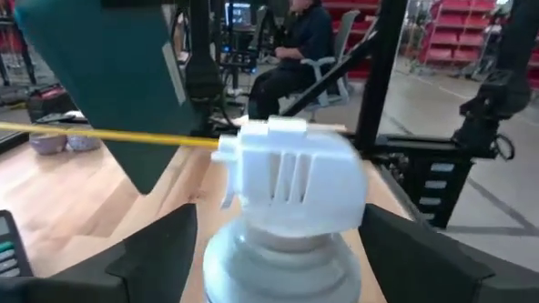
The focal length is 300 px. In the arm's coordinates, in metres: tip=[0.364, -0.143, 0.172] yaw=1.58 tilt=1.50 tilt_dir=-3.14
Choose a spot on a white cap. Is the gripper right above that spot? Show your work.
White cap: pixel (297, 180)
Spot straight below the gripper: (276, 218)
Error right in the picture ≈ 0.005 m
Error up in the picture ≈ -0.004 m
Picture right, in the arm's axes = (cos(yaw), sin(yaw)) = (cos(1.58), sin(1.58)) = (-0.009, 1.000)
Picture up, in the arm's axes = (-sin(yaw), cos(yaw)) = (-1.000, -0.009)
Move = error right · picture right + error up · picture up = 0.005 · (-0.009, 1.000) + (-0.004) · (-1.000, -0.009) = (0.004, 0.005) m
Goal = tip + move = (0.364, -0.143) + (0.004, 0.005) = (0.368, -0.138) m
Length of the move = √(0.004² + 0.005²) = 0.006 m
Lined up (within 0.02 m)? 0.006 < 0.02, so yes
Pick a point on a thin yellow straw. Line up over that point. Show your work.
Thin yellow straw: pixel (106, 135)
Spot straight below the gripper: (276, 218)
Error right in the picture ≈ -0.115 m
Error up in the picture ≈ 0.115 m
Picture right, in the arm's axes = (cos(yaw), sin(yaw)) = (cos(1.58), sin(1.58)) = (-0.009, 1.000)
Picture up, in the arm's axes = (-sin(yaw), cos(yaw)) = (-1.000, -0.009)
Move = error right · picture right + error up · picture up = -0.115 · (-0.009, 1.000) + 0.115 · (-1.000, -0.009) = (-0.114, -0.116) m
Goal = tip + move = (0.364, -0.143) + (-0.114, -0.116) = (0.250, -0.259) m
Length of the move = √((-0.114)² + (-0.116)²) = 0.163 m
Lined up before moving (within 0.02 m)? 0.163 ≥ 0.02, so no
